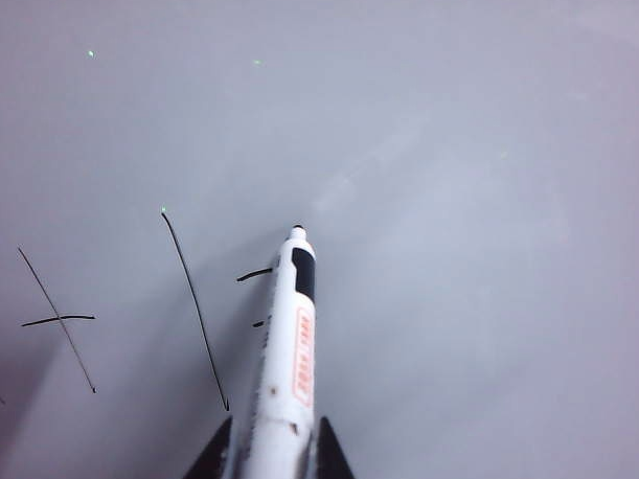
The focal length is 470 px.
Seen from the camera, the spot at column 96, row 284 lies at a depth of 26.5 cm.
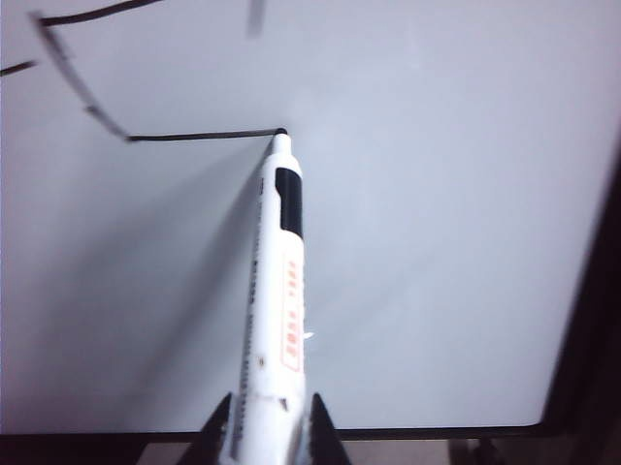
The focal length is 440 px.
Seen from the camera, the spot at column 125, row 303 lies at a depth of 25.0 cm.
